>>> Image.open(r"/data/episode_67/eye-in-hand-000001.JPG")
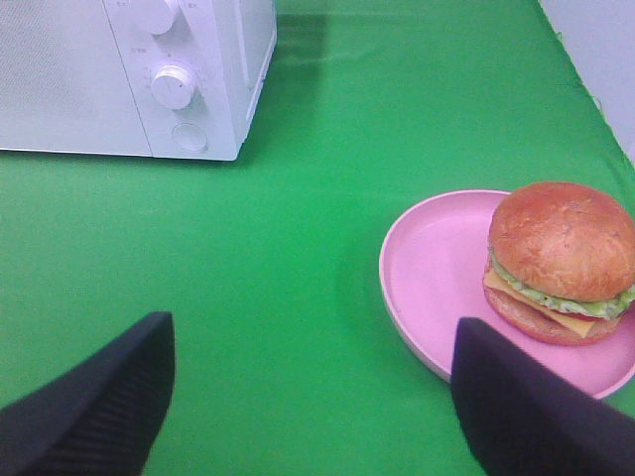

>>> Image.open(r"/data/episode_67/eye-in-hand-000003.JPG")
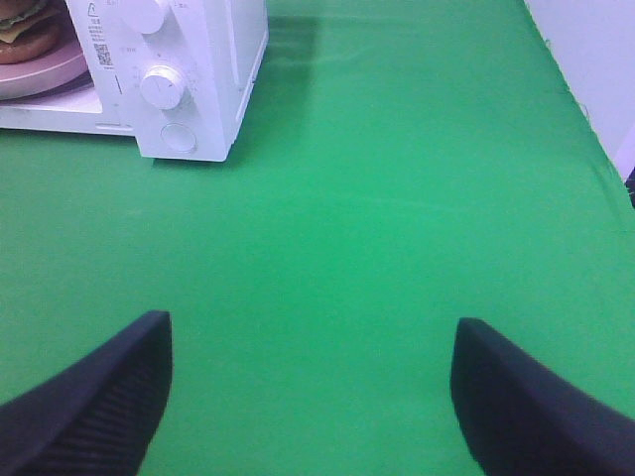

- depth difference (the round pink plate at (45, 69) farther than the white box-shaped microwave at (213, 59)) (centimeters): 8
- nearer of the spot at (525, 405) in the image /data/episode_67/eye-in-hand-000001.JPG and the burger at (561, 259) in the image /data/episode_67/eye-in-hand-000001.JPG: spot at (525, 405) in the image /data/episode_67/eye-in-hand-000001.JPG
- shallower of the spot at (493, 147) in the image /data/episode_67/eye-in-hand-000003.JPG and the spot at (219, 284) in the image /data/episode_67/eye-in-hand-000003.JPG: spot at (219, 284) in the image /data/episode_67/eye-in-hand-000003.JPG
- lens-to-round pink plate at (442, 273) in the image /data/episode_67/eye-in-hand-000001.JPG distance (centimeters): 44
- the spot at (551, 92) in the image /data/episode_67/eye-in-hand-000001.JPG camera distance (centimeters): 63
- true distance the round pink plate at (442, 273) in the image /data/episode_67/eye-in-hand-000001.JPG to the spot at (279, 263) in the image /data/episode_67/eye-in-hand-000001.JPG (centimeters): 14
